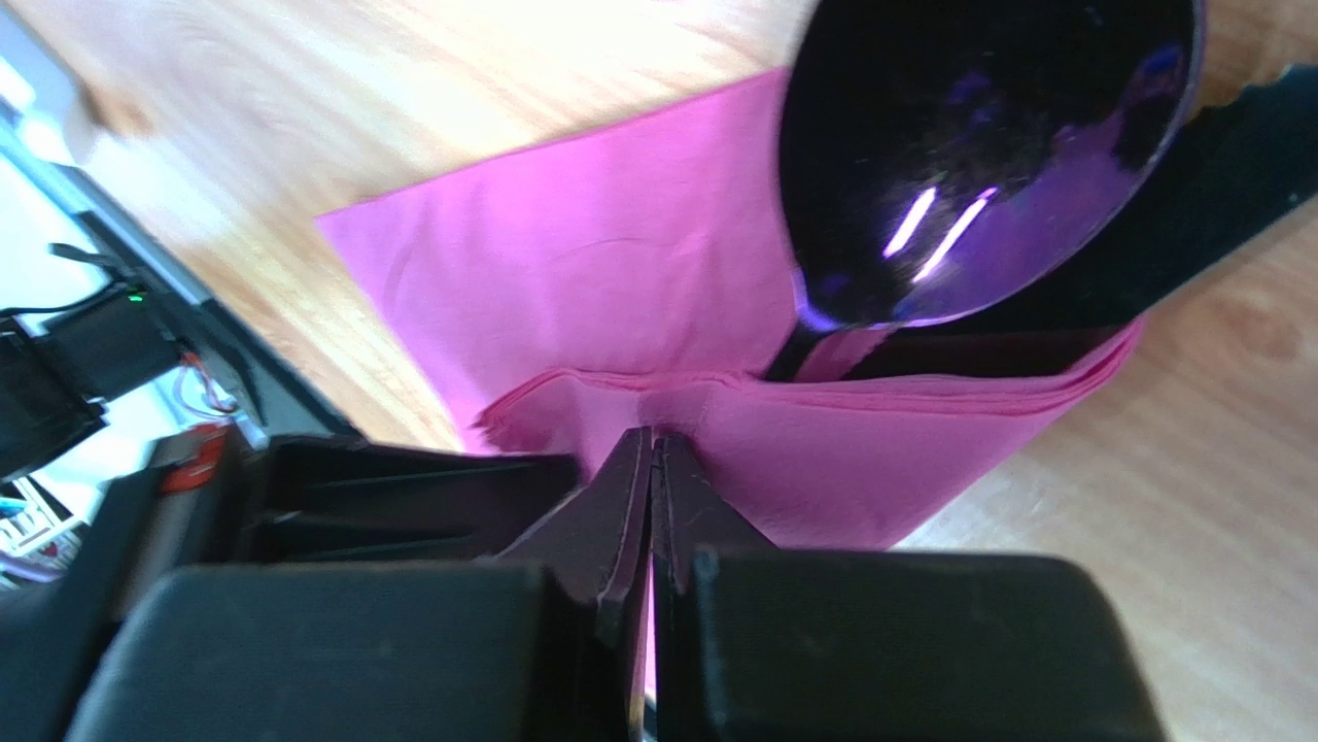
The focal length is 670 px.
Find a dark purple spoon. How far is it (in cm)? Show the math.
Position in the image: (983, 139)
Edges: (781, 190), (1136, 190)
Size in the image = 1136 - 781 = 355 px
Real size ≈ 4.0 cm
Distance from the camera = focal length × real size / size in the image = 670 × 4.0 / 355 = 7.5 cm
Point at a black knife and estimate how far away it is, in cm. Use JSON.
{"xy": [1222, 155], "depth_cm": 6.4}
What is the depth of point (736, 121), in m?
0.098
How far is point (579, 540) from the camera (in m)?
0.085
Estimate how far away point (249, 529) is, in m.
0.143
